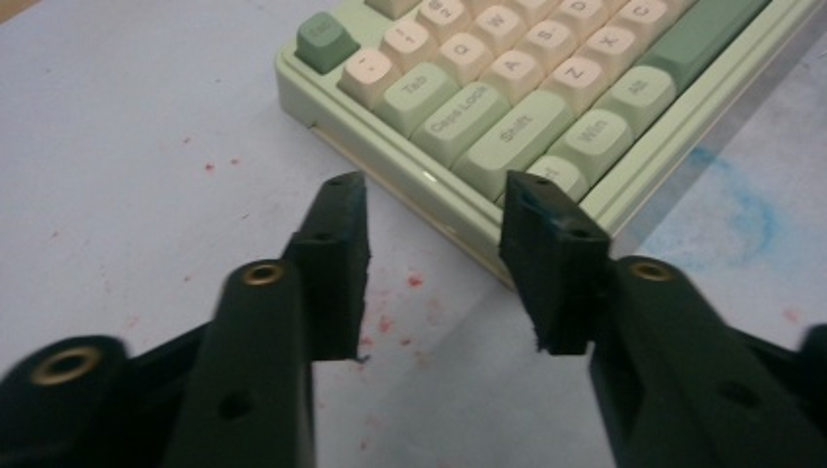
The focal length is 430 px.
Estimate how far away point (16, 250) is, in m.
0.181
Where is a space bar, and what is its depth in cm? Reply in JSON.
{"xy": [687, 47], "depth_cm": 13.8}
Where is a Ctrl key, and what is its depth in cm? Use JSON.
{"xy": [326, 43], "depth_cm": 15.6}
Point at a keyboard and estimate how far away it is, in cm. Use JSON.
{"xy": [457, 92], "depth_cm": 14.4}
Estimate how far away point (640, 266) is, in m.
0.078
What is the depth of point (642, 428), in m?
0.062
